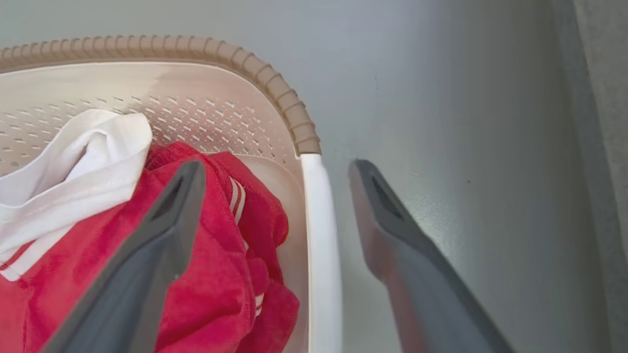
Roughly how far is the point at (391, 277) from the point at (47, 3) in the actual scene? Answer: 48.5 cm
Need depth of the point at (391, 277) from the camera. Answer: 8.3 cm
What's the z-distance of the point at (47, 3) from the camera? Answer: 36.3 cm
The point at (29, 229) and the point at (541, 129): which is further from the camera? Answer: the point at (541, 129)
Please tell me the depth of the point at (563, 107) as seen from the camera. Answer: 27.2 cm
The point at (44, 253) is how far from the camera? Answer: 19.2 cm
